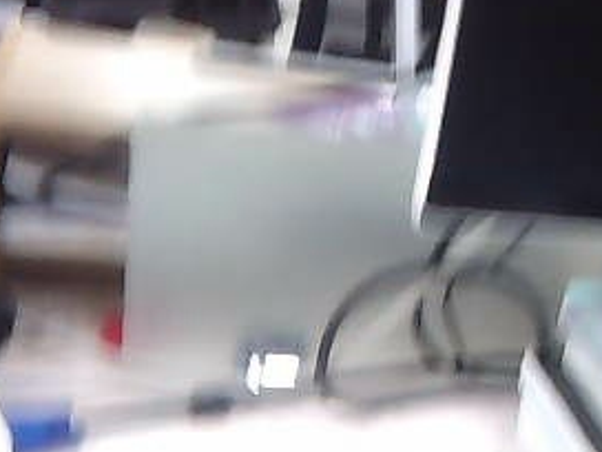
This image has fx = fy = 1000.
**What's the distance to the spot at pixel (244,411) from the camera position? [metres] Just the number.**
0.578

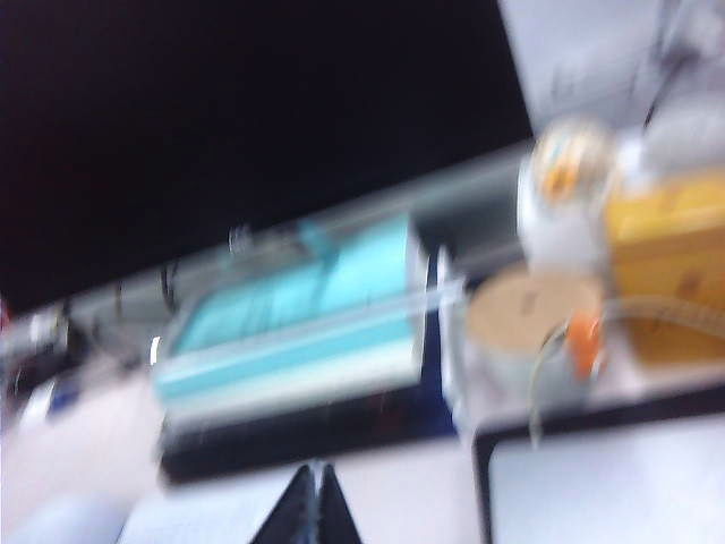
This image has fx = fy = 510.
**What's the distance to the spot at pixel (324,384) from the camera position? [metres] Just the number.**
0.443

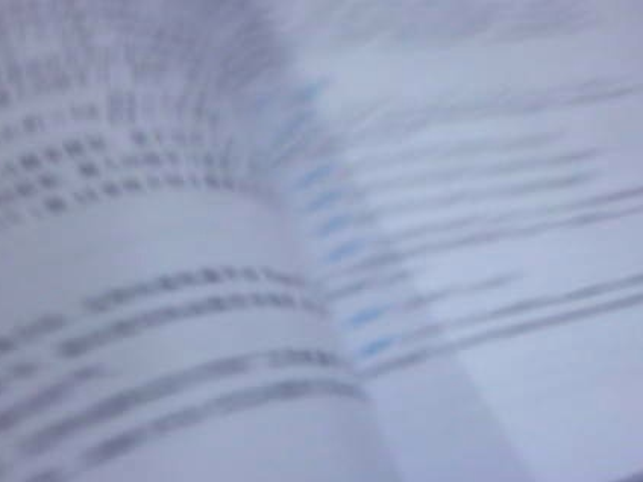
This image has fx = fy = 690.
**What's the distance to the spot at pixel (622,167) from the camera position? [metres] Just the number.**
0.208

